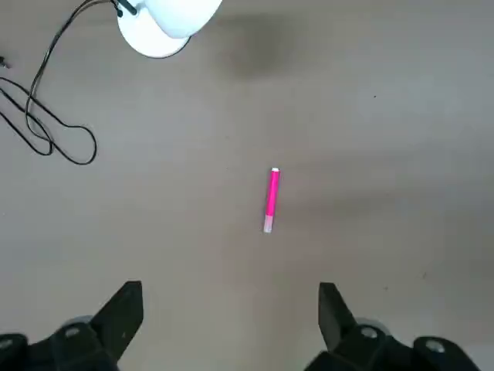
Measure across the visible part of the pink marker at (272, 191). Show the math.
Physical size: about 13.2 cm
Edge pixels: (266, 233), (276, 168)
Size in the image = sqrt((276 - 266)^2 + (233 - 168)^2) = 66 px
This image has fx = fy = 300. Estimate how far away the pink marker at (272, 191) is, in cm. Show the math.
Distance = focal length * physical size / size in the image = 300 * 13.2 / 66 = 60.0 cm
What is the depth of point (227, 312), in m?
0.65
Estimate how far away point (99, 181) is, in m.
0.60
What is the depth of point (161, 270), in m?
0.63
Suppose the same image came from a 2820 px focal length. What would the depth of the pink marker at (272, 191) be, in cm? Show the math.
Distance = focal length * physical size / size in the image = 2820 * 13.2 / 66 = 564.0 cm
